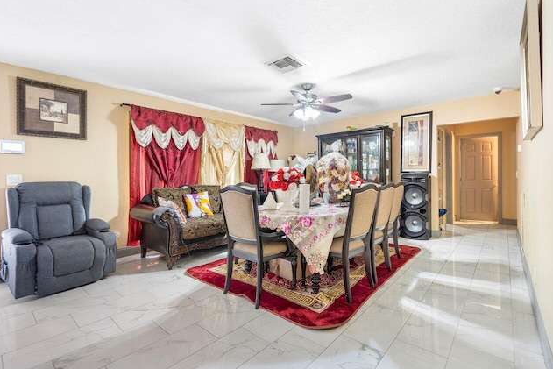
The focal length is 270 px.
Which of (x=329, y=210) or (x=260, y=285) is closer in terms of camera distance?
(x=260, y=285)

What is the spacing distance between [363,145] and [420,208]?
4.98ft

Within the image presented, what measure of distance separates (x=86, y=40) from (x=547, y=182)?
3683mm

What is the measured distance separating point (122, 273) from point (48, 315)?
958 millimetres

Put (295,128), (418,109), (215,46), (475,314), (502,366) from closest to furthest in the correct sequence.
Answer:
(502,366)
(475,314)
(215,46)
(418,109)
(295,128)

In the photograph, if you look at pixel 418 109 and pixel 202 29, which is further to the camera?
pixel 418 109

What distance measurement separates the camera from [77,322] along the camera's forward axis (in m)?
2.09

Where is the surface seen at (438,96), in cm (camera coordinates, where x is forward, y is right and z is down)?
(434, 257, -139)

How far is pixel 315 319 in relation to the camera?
2.07 meters

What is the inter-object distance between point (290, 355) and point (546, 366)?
1.44m

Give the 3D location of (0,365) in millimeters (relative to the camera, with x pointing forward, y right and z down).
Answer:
(1626, -1624, 1063)

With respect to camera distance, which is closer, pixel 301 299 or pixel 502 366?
pixel 502 366

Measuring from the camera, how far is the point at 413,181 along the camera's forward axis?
472 centimetres

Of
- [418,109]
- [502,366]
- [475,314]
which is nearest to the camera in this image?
[502,366]

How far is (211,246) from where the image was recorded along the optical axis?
3774mm

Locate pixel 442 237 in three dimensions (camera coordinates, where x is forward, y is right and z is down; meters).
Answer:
(4.80, 2.91, 0.92)

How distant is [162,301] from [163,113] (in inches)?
113

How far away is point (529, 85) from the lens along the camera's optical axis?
1.61m

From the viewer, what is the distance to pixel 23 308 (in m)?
2.31

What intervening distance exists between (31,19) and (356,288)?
3590mm

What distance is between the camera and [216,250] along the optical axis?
4.14m

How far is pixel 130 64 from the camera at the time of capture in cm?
306

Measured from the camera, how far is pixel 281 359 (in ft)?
5.40
